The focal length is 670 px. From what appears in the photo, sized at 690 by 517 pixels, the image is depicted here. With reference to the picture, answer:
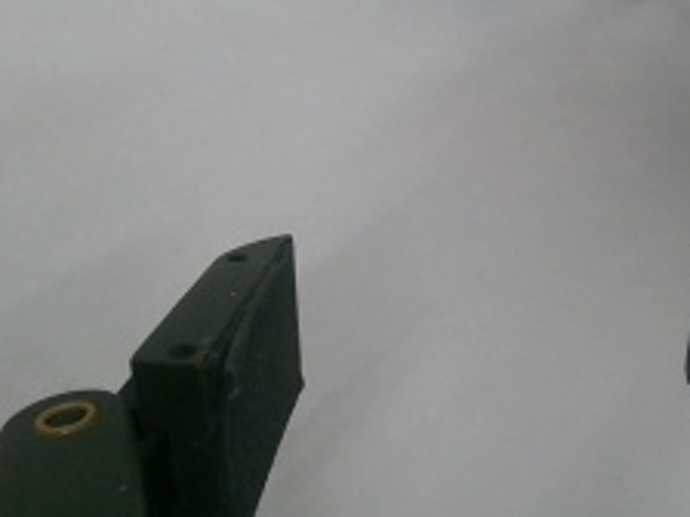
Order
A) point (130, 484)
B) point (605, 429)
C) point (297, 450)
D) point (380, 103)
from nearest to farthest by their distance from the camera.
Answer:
point (130, 484)
point (297, 450)
point (605, 429)
point (380, 103)

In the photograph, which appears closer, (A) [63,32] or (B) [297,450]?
(B) [297,450]

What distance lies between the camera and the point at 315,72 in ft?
0.70

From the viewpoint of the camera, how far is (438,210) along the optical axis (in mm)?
201

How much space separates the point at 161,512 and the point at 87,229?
0.10 metres

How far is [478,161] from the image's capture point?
0.22 m

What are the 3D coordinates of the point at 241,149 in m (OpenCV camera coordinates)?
(-0.028, -0.030, 0.191)

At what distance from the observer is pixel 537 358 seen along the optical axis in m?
0.18

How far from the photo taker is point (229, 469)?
0.08 meters

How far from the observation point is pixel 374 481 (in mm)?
154

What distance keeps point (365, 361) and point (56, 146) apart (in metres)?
0.09

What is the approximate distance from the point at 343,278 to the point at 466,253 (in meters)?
0.04

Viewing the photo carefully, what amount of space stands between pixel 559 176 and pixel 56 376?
16.3 cm

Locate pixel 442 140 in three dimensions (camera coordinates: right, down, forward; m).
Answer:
(0.032, -0.038, 0.216)

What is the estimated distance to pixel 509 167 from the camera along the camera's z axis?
0.719 ft

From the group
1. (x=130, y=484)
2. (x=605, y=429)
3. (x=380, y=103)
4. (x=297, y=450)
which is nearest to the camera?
(x=130, y=484)

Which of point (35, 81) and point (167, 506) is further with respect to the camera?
point (35, 81)

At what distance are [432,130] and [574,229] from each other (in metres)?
0.06

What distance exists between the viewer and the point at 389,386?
167 millimetres

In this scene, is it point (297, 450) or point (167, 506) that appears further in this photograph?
point (297, 450)

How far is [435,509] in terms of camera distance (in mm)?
154

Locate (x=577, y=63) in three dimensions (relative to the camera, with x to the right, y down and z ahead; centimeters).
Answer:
(9.3, -7.9, 26.0)

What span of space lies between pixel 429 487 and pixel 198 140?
110 millimetres
